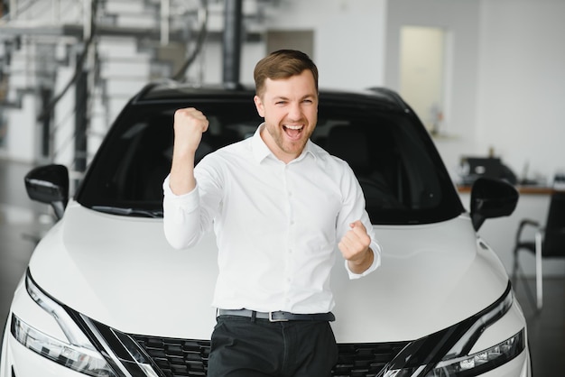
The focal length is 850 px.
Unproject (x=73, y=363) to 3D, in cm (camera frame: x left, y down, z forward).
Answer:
(49, 41, 198)

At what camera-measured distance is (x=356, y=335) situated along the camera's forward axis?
1.98 m

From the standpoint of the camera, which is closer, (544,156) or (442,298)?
(442,298)

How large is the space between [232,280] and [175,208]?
26 cm

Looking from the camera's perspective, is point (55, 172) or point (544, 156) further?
point (544, 156)

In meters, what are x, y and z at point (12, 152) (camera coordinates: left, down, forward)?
(6.02, -0.79, 18.92)

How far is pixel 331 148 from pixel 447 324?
1169mm

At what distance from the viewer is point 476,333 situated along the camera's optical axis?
2.08m

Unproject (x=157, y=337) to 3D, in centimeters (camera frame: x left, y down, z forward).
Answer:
(29, 34, 195)

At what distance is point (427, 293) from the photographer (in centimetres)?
216

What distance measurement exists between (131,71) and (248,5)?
206 cm

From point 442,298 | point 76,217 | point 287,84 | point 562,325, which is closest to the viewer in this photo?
point 287,84

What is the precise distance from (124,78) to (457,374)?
8574mm

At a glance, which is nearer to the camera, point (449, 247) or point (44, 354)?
point (44, 354)

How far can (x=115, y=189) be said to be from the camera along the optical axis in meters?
2.93

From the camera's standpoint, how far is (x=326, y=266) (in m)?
1.86

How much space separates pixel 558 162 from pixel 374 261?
27.8 feet

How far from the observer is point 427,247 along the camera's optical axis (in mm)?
2424

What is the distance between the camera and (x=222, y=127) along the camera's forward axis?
3.08 m

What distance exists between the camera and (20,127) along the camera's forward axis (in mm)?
18359

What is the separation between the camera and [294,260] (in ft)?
5.94

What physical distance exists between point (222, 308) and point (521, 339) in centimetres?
84

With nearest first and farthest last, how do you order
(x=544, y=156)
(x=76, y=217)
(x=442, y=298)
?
(x=442, y=298) → (x=76, y=217) → (x=544, y=156)
